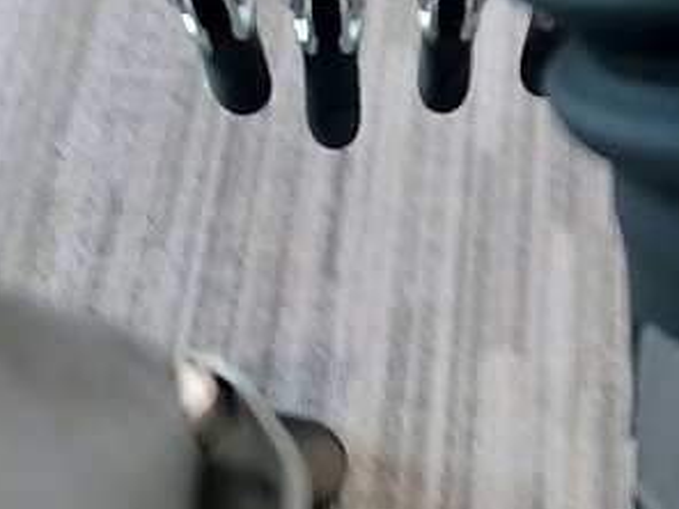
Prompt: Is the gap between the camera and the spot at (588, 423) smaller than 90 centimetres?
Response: yes

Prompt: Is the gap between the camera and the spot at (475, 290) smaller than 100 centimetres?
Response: yes

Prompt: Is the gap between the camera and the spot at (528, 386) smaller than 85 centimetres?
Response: yes

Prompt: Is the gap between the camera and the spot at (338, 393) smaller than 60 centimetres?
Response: yes

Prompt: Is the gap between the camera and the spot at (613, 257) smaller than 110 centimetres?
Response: yes

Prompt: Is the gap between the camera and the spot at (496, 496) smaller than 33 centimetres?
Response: no

